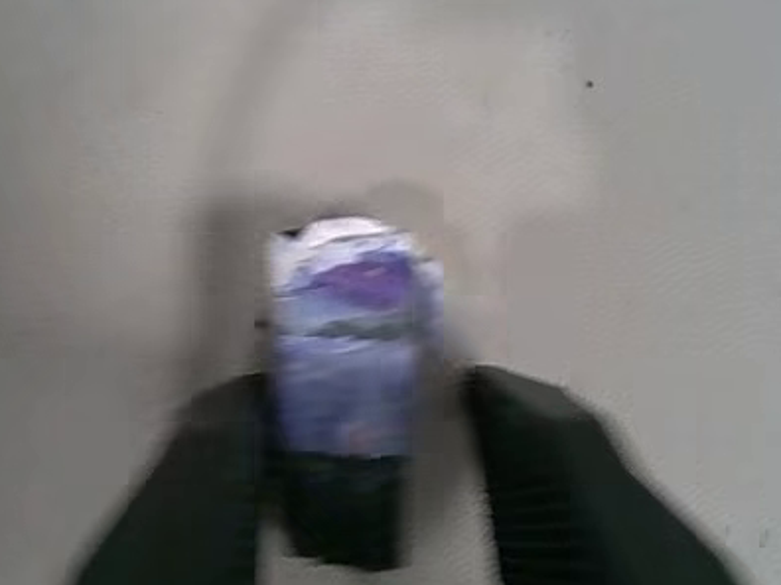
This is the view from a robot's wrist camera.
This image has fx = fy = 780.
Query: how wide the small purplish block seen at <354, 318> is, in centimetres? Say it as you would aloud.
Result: Two centimetres.
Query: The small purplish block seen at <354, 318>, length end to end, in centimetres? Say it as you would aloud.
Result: Four centimetres.
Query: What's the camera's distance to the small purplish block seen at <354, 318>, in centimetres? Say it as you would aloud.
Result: Nine centimetres.
